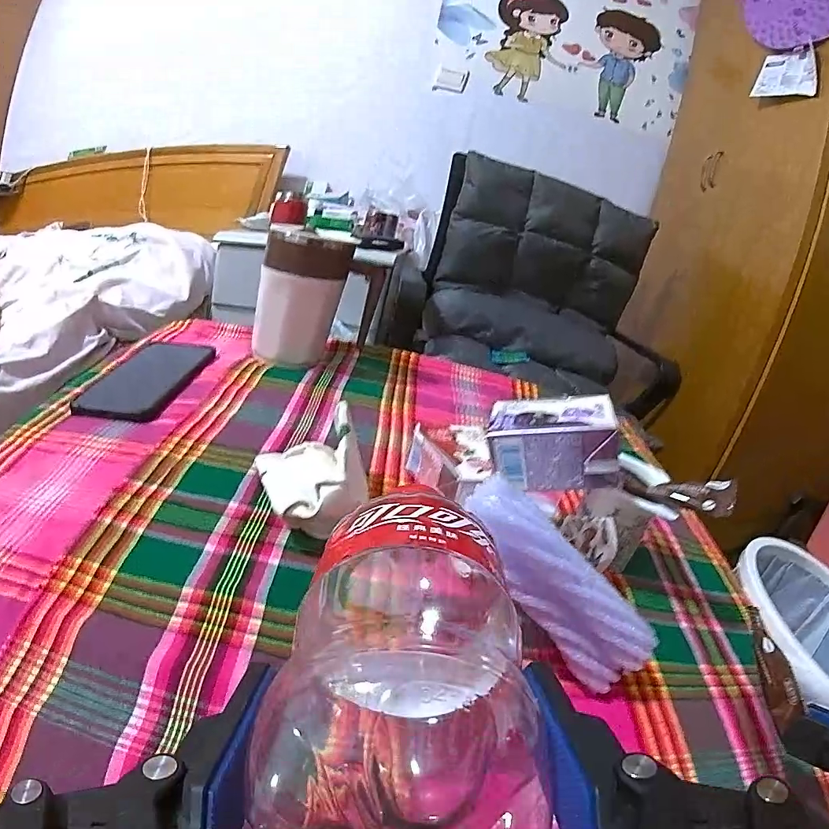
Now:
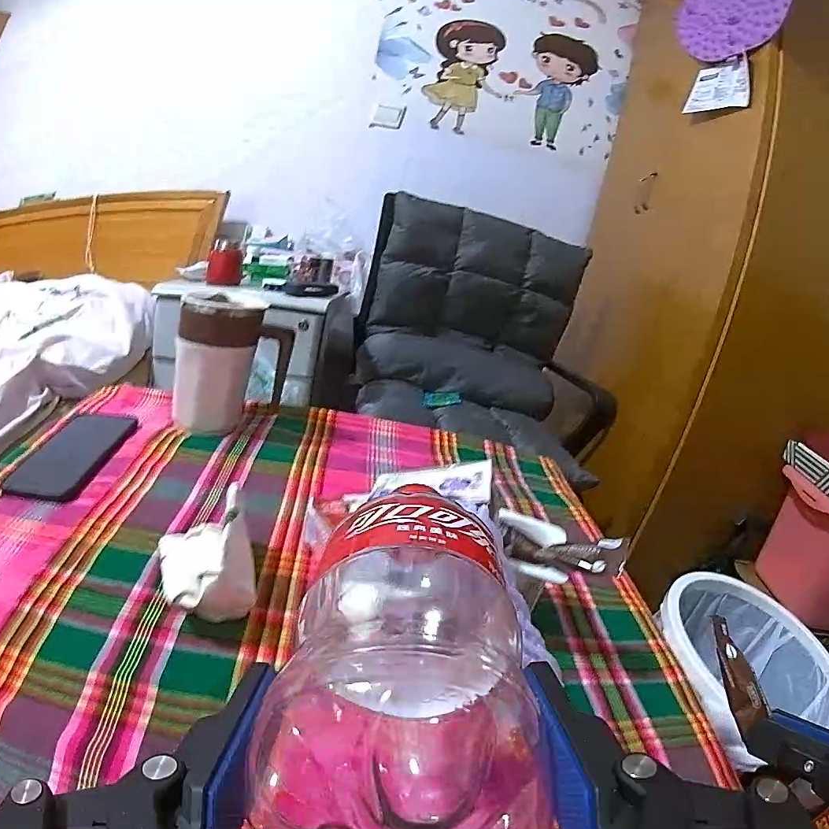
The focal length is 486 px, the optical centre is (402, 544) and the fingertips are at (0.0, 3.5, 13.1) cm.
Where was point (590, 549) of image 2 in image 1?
[699, 489]
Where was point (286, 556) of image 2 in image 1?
[390, 482]
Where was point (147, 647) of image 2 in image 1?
[249, 563]
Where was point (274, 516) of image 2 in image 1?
[371, 444]
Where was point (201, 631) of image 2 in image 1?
[309, 549]
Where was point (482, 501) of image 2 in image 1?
[608, 428]
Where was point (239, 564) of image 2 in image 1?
[357, 477]
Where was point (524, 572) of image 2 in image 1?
[639, 506]
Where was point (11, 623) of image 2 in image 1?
[88, 535]
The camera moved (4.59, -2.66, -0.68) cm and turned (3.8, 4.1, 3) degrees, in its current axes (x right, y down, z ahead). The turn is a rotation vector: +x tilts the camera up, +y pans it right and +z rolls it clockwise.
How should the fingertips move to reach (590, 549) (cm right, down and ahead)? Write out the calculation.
Same point in image 1: (699, 489)
Lens distortion: too large to triangulate
Depth ≈ 26.0 cm
Right of the camera ≈ 10.6 cm
Down from the camera ≈ 0.3 cm
Offset = (right, down, depth) - fingertips = (10.6, 0.3, 26.0) - (0.0, 3.5, 13.1) = (10.6, -3.2, 12.9) cm
Between the fingers? no
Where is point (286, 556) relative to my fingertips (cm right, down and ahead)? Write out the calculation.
Same point in image 1: (390, 482)
Lens distortion: small
Corrected for the turn = (390, 482) rotated by (-3.8, -4.1, -3) degrees = (353, 516)
Disparity in x = 353 - 286 = 67 px
Pixels from centre = 353 - 402 = -49 px
Depth = (focal length * move right - pixels from centre * move ahead) / disparity = (486 * 4.59 - (-49) * (-0.68)) / 67 = (2230.74 - 33.32) / 67 = 2197.42 / 67 = 32.8 cm
Right of the camera = (x - centre x) * depth / focal length = (286 - 402) * 32.8 / 486 = -7.8 cm
Down from the camera = (y - centre y) * depth / focal length = (556 - 544) * 32.8 / 486 = 0.8 cm
Offset = (right, down, depth) - fingertips = (-7.8, 0.8, 32.8) - (0.0, 3.5, 13.1) = (-7.8, -2.7, 19.7) cm
Between the fingers? no
